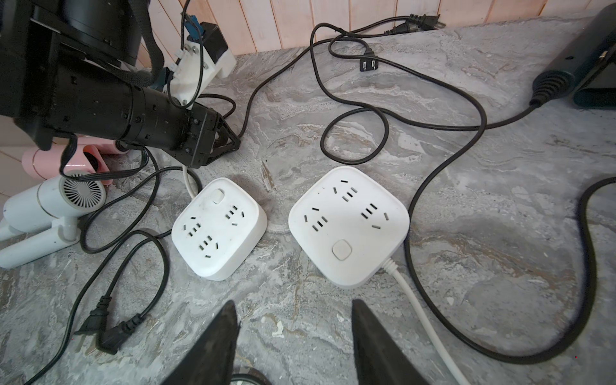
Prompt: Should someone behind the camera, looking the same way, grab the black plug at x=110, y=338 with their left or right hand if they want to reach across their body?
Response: right

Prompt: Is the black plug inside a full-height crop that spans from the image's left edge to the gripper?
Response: yes

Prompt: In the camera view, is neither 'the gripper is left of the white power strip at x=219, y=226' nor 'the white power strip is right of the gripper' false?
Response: no

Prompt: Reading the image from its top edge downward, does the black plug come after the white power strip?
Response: yes

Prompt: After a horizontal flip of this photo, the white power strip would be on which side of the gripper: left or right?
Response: right

